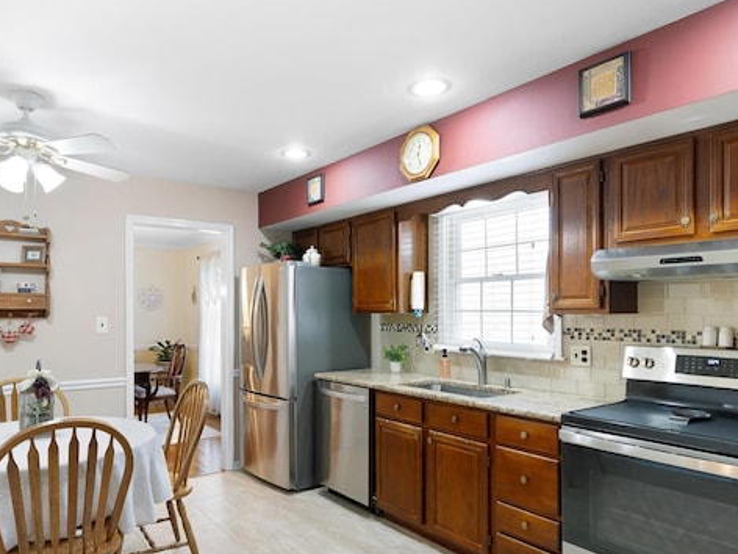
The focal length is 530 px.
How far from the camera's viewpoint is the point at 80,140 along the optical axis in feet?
8.04

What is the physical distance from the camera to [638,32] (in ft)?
7.20

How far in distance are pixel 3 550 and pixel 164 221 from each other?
293 cm

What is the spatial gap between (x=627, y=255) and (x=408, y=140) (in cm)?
140

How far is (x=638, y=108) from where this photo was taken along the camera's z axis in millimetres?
2211

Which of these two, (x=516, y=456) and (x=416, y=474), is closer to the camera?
(x=516, y=456)

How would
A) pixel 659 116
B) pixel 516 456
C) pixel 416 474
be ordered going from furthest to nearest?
pixel 416 474 > pixel 516 456 > pixel 659 116

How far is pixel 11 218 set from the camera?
11.7 feet

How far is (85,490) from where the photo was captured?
193 centimetres

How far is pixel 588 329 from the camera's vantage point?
2.99 m

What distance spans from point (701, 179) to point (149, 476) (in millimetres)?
2738

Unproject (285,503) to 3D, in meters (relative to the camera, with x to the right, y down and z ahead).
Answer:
(-0.60, 1.62, 3.66)

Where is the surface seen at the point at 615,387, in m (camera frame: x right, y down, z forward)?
(1.28, 0.58, 2.84)

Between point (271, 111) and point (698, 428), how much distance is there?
247 cm

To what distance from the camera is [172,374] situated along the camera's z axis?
6.36m

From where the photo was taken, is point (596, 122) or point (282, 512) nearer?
point (596, 122)

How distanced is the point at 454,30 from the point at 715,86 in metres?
0.94

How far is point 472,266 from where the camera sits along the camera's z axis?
369 cm

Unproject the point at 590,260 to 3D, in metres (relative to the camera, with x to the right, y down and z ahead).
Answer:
(1.08, -0.07, 2.69)

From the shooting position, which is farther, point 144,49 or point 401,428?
point 401,428

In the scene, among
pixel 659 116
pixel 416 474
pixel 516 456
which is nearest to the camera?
pixel 659 116

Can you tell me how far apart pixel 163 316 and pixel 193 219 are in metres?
3.66

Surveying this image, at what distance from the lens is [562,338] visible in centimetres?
310
